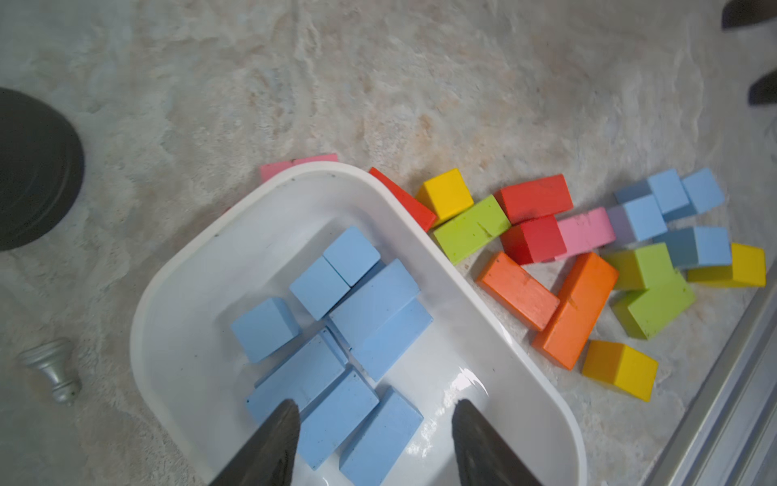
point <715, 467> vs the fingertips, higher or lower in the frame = lower
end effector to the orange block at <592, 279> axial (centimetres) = 12.2
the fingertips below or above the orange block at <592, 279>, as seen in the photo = below
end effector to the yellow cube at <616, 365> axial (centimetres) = 8.0
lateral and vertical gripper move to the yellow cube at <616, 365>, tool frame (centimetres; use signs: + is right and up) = 17.5, -6.8
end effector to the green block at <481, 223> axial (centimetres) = 13.8
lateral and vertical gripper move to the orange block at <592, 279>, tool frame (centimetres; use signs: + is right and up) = 17.2, -2.5
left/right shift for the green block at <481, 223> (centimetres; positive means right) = 8.2
